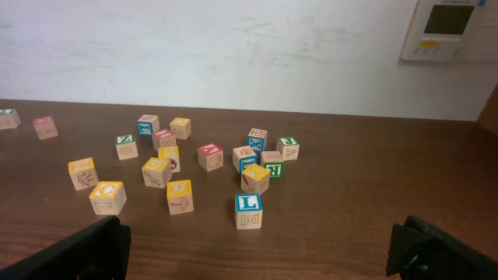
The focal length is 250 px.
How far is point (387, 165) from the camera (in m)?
0.45
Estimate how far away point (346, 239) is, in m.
0.30
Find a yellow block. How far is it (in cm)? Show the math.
Position in the image: (179, 189)
Opposite edges: (167, 190), (190, 187)
Size in pixels = √((190 - 167)² + (190 - 187)²) = 23 px
Real size ≈ 3.0 cm
Depth = focal length × real size / size in pixels = 250 × 3.0 / 23 = 32.6 cm
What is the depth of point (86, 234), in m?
0.07
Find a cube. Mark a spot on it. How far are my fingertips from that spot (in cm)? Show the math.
Where the fingertips would meet: at (246, 232), depth ≈ 9.5 cm
Cube: at (82, 167), depth ≈ 35.7 cm
Forward = object depth - fingertip depth = 35.7 - 9.5 = 26.2 cm
Right of the fingertips ≈ -23.5 cm
Down from the fingertips ≈ 0.6 cm
Distance = √(forward² + right² + down²) = √(26.2² + (-23.5)² + 0.6²) = 35.2 cm
